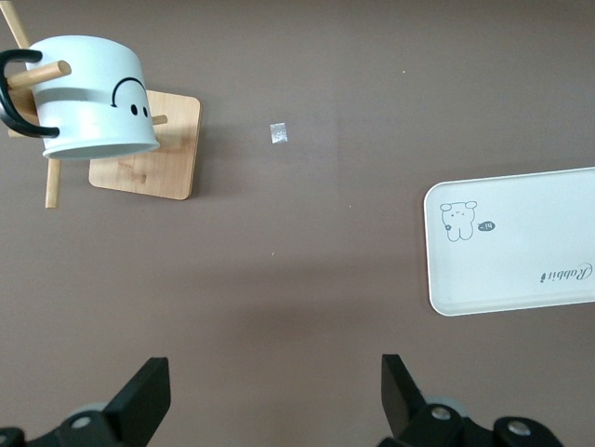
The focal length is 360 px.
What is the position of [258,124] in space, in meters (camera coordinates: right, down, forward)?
(-0.065, -0.162, 0.565)

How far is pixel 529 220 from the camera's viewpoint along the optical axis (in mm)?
577

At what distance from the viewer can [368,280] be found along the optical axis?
0.590 metres

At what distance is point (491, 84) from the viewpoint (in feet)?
1.829

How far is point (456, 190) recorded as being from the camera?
0.573 meters

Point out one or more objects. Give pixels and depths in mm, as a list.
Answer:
- wooden rack [149, 158]: 566 mm
- cup [89, 98]: 286 mm

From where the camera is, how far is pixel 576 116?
22.12 inches

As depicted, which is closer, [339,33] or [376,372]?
[339,33]

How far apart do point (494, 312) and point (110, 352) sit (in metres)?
0.647

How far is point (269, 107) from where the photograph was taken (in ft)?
1.845

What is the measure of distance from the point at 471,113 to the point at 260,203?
36.2 cm

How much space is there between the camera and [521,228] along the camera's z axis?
1.898ft

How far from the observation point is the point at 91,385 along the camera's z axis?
23.99 inches

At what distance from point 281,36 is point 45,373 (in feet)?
2.227

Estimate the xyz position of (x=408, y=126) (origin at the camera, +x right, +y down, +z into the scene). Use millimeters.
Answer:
(170, -159, 564)

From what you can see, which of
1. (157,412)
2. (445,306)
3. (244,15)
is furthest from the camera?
(445,306)

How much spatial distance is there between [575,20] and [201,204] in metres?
0.642

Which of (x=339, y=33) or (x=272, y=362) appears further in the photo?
(x=272, y=362)
